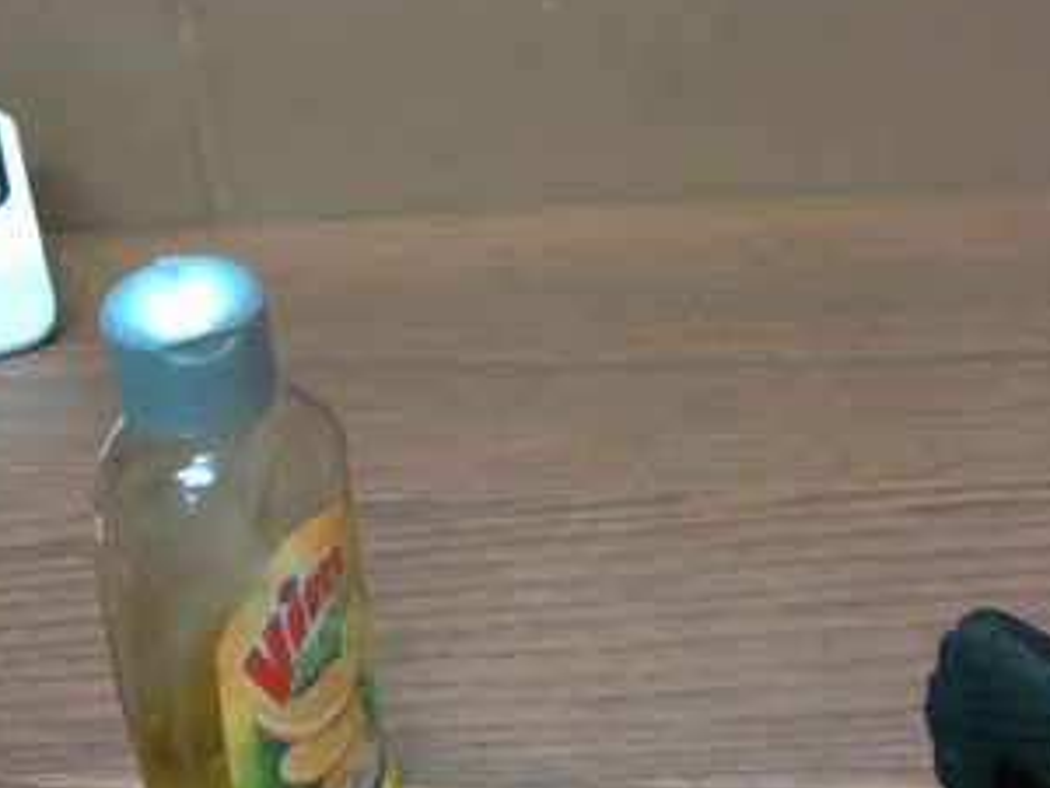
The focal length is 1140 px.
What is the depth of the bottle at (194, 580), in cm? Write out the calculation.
Physical size ≈ 5.3 cm
Opposite edges: (103, 595), (355, 556)
Size in pixels = sqrt((355 - 103)^2 + (595 - 556)^2) = 255 px
Depth = focal length * physical size / size in pixels = 1140 * 5.3 / 255 = 23.7 cm
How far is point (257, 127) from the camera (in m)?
0.633
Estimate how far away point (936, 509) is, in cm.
37.9
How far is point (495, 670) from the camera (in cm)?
33.4
